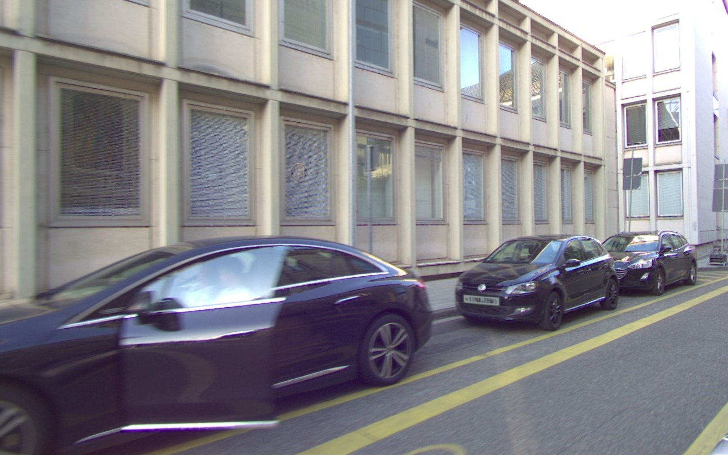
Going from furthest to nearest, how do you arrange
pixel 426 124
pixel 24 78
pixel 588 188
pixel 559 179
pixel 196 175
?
pixel 588 188 → pixel 559 179 → pixel 426 124 → pixel 196 175 → pixel 24 78

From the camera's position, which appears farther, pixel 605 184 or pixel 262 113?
pixel 605 184

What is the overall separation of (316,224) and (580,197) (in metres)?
12.4

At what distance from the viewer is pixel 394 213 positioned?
1143 centimetres

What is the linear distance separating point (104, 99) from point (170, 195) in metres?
2.22

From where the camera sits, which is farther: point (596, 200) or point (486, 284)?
point (596, 200)

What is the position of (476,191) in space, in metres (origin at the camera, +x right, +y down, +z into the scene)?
(3.48, -1.09, 13.64)

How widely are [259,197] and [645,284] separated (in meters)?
8.63

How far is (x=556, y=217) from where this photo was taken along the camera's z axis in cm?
1630

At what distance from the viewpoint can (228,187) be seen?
344 inches

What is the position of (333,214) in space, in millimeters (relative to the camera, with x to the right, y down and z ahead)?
(-690, -282, 10236)

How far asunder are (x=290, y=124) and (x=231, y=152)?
1.59 m

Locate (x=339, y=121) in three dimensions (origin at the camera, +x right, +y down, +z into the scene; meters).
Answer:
(-0.57, -2.39, 10.33)

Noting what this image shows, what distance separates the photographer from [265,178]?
9.00m

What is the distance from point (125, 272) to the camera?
3516 millimetres

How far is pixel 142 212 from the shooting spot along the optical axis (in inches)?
305

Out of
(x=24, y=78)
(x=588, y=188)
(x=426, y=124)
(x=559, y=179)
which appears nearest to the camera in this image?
(x=24, y=78)

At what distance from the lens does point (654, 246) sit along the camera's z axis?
1062cm

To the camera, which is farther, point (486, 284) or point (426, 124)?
point (426, 124)

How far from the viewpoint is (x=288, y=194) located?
9.54 m

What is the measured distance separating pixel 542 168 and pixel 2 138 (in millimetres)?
15222

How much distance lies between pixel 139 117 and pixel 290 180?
307 centimetres

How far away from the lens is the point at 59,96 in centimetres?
787
